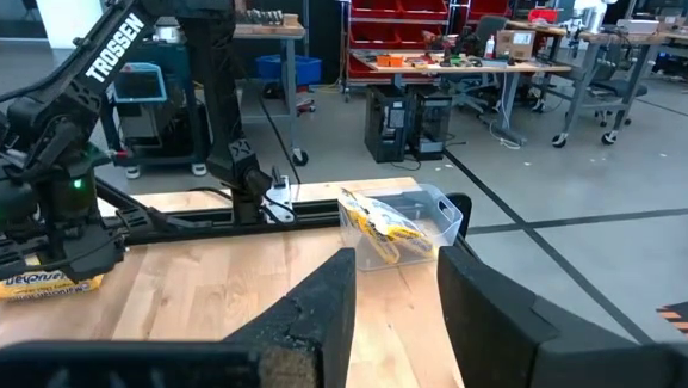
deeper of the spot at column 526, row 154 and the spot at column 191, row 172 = The spot at column 526, row 154
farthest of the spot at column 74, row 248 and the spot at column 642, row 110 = The spot at column 642, row 110
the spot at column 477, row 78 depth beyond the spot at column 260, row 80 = 71 centimeters
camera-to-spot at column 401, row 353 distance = 50 centimeters
